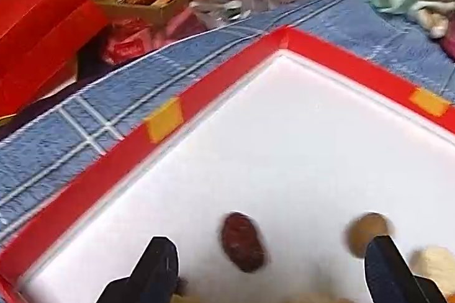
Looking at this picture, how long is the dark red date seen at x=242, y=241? 3.1 centimetres
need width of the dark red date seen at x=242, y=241 1.9 centimetres
